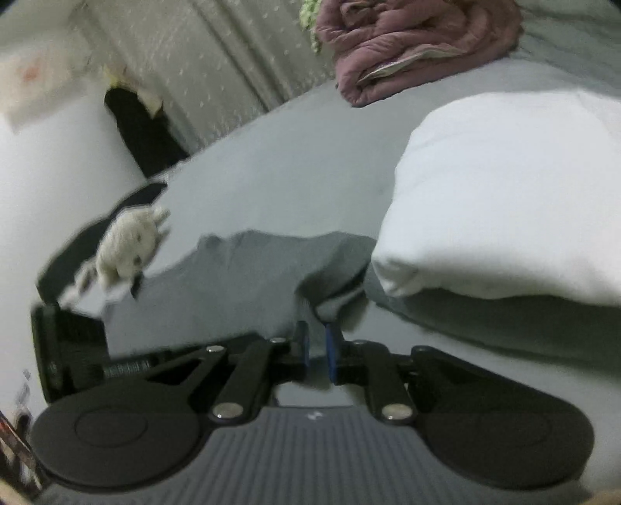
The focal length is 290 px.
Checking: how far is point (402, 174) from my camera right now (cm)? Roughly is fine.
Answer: 17 centimeters
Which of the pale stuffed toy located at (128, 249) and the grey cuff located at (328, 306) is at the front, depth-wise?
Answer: The grey cuff
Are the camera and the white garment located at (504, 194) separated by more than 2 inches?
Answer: Yes
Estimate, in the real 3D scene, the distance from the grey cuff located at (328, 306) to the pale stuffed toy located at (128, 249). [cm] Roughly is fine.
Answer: 49 centimeters
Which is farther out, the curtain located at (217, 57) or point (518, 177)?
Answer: The curtain located at (217, 57)
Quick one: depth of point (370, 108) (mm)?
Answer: 519 millimeters
